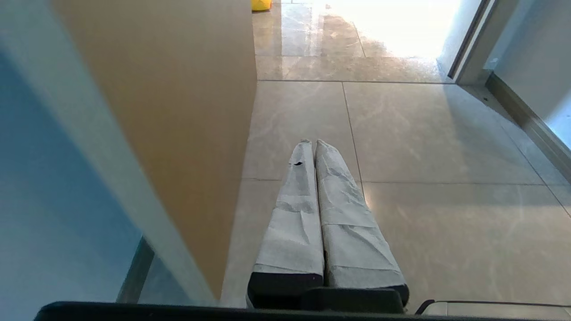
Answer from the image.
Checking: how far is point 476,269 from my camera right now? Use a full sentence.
From the lens, point 476,269 is about 770 millimetres away.
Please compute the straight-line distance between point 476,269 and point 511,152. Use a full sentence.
Point 511,152 lies at a distance from point 476,269 of about 557 millimetres.
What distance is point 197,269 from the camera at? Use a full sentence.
The camera is separated from point 197,269 by 540 millimetres.
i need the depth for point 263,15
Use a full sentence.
From the lens, point 263,15 is about 1983 millimetres away.
